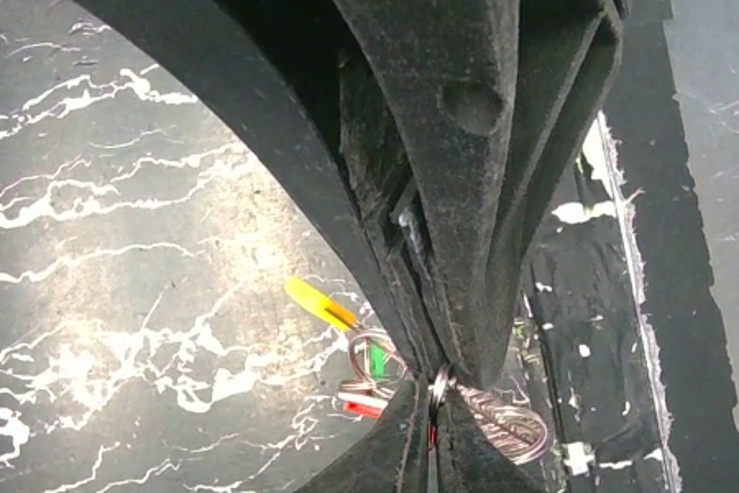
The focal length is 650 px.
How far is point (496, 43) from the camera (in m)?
0.07
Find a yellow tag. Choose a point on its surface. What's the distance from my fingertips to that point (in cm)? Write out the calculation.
Where the fingertips would meet: pixel (428, 398), depth ≈ 14.9 cm
Yellow tag: pixel (307, 296), depth ≈ 40.2 cm
Forward = object depth − fingertip depth = 40.2 − 14.9 = 25.3 cm
Right of the fingertips ≈ -7.8 cm
Down from the fingertips ≈ -3.1 cm
Straight-line distance = √(forward² + right² + down²) = √(25.3² + (-7.8)² + (-3.1)²) = 26.7 cm
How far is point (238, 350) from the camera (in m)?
0.40
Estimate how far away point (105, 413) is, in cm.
39.3
